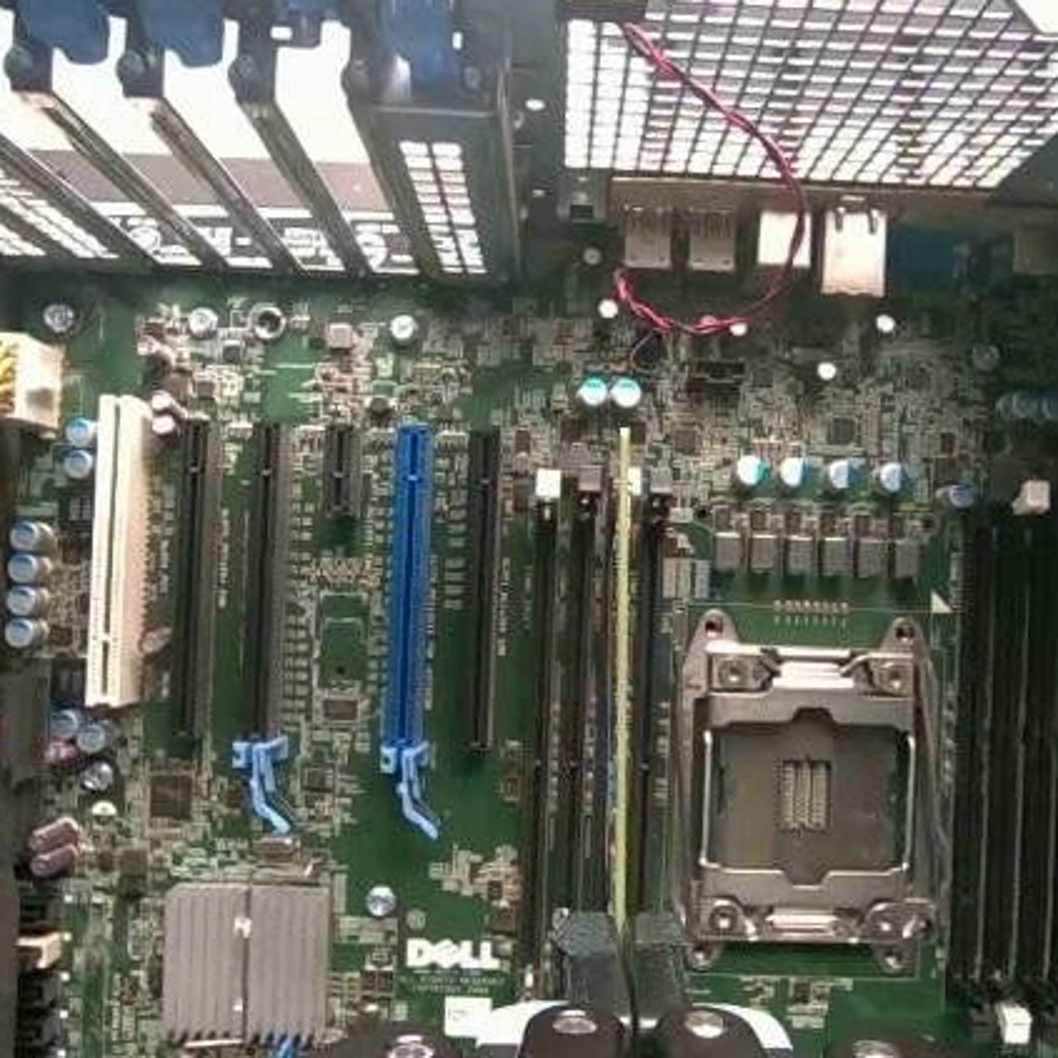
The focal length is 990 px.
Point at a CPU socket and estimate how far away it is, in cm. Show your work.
Position in the image: (804, 809)
Endpoints: (805, 944), (813, 649)
Apparent span = √((813 - 805)² + (944 - 649)²) = 295 px
True span ≈ 8.4 cm
Distance from the camera = focal length × true span / apparent span = 990 × 8.4 / 295 = 28.2 cm
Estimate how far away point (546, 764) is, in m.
0.28
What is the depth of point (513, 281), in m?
0.28
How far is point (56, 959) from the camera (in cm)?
28.0
